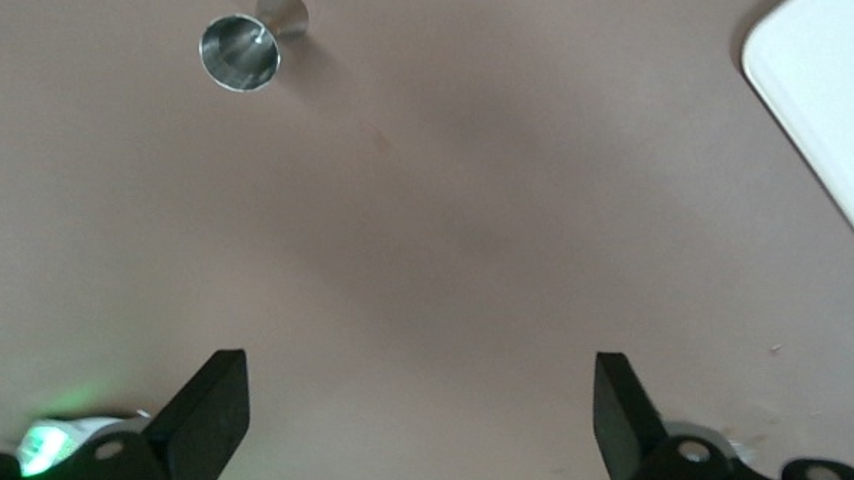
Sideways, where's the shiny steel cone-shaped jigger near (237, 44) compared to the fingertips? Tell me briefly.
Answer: Something like 0.129 m left.
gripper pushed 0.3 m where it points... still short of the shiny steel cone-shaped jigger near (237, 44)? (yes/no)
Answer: No.
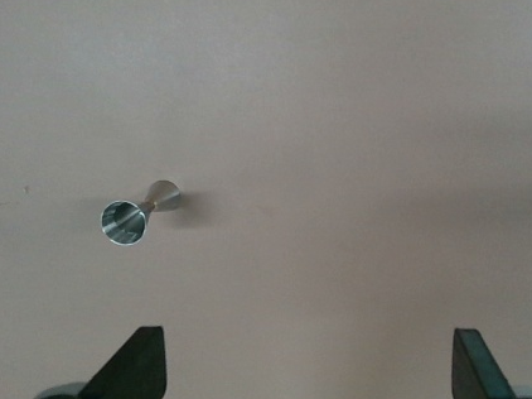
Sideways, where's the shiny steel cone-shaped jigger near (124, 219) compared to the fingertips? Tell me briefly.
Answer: Something like 0.219 m left.
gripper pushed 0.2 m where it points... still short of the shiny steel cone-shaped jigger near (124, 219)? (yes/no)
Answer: Yes.
